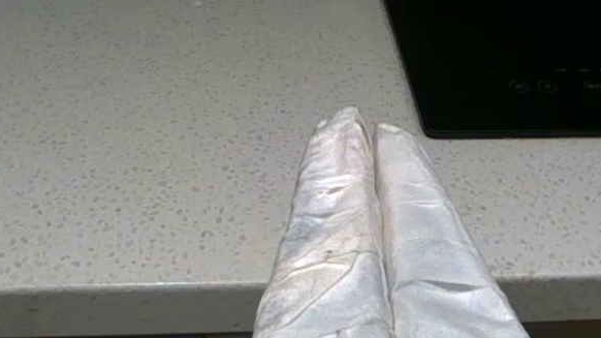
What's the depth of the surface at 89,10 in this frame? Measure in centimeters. 47.4 cm
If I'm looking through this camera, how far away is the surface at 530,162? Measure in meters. 0.382 m
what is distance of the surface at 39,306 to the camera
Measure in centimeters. 30.7 cm
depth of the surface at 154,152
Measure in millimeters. 371 mm
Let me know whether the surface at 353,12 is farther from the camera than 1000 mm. no
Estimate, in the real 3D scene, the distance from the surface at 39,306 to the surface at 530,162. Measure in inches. 10.7 in
